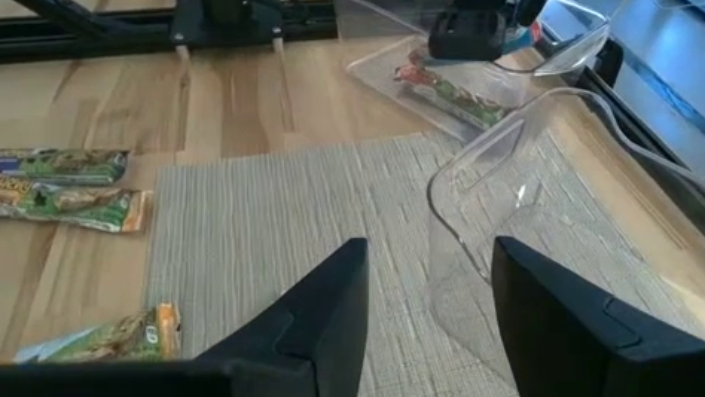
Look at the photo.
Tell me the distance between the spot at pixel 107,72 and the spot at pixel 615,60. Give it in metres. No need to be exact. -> approx 0.57 m
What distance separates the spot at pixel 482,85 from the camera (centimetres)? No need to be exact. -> 42 cm or so.
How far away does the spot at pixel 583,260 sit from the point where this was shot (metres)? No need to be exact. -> I'd estimate 0.36 m.
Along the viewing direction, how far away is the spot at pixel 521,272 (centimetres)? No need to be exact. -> That's 8 cm.
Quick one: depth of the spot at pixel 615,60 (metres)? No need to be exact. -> Depth: 0.53 m.
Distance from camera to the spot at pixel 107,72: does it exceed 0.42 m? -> Yep
